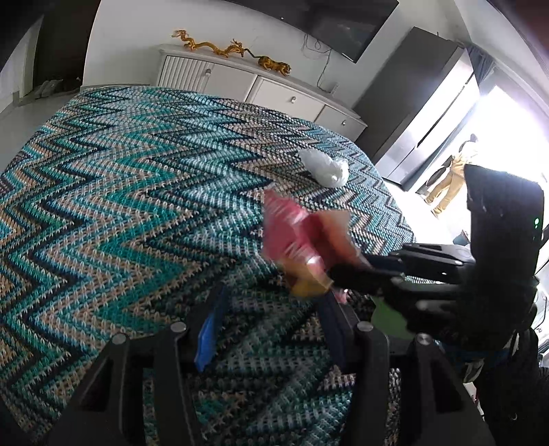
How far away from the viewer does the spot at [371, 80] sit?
~150.6 cm

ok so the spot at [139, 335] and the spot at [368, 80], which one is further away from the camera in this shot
the spot at [368, 80]

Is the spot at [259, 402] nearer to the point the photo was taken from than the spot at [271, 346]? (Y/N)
Y

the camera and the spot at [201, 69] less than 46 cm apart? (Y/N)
N

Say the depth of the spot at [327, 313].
~9.4 cm

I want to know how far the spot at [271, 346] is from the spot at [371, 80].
~230.7 cm

